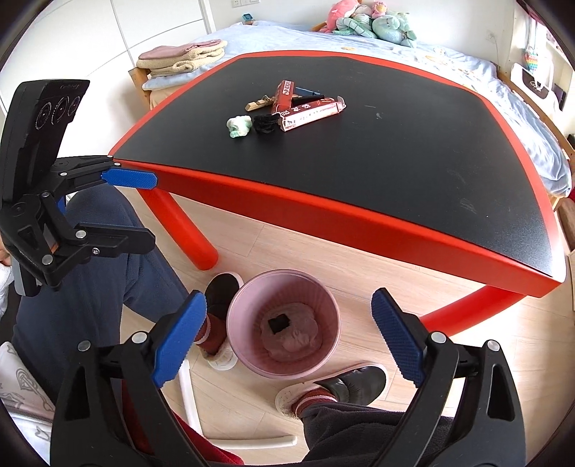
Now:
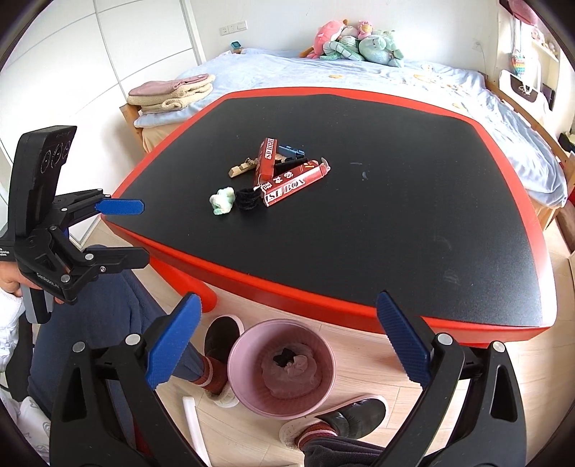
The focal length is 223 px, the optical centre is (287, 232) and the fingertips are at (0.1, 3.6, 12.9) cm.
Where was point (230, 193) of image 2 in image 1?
[247, 119]
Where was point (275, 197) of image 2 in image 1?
[293, 123]
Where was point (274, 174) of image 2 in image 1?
[292, 105]
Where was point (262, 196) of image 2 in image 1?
[279, 122]
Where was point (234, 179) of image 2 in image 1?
[251, 112]
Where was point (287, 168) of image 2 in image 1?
[305, 102]
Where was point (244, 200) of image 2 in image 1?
[263, 122]
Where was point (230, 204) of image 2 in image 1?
[247, 129]
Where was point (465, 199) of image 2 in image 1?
[475, 149]
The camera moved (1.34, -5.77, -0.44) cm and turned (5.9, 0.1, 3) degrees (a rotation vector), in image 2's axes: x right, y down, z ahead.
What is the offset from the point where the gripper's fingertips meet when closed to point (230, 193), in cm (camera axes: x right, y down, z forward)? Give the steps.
Same point in image 1: (247, 119)
Lens distortion: too large to triangulate
Depth ≈ 24.2 cm
Right of the camera ≈ -6.4 cm
Down from the camera ≈ -4.4 cm
From the fingertips = (right, down, depth) - fingertips = (-6.4, -4.4, 24.2) - (0.1, 3.6, 12.9) = (-6.5, -8.0, 11.3) cm
Would the fingertips close on that exact spot? no
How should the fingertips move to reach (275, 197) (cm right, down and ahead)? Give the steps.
Same point in image 1: (293, 123)
Lens distortion: too large to triangulate
Depth ≈ 23.8 cm
Right of the camera ≈ -1.3 cm
Down from the camera ≈ -3.9 cm
From the fingertips = (right, down, depth) - fingertips = (-1.3, -3.9, 23.8) - (0.1, 3.6, 12.9) = (-1.4, -7.5, 10.9) cm
Would the fingertips close on that exact spot? no
